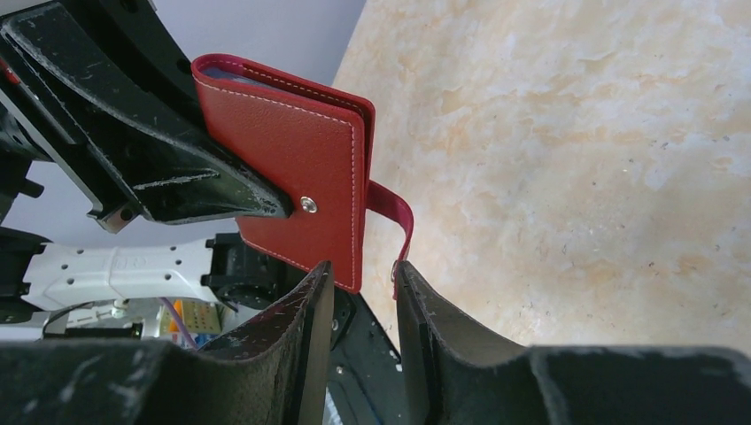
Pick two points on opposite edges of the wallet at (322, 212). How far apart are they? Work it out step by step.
Actual size ≈ 10.7 cm
Edges: (277, 70), (347, 290)
Size in pixels = sqrt((347 - 277)^2 + (290 - 70)^2) = 231 px
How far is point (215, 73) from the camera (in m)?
0.150
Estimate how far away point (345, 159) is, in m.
0.137
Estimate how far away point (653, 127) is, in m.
0.239
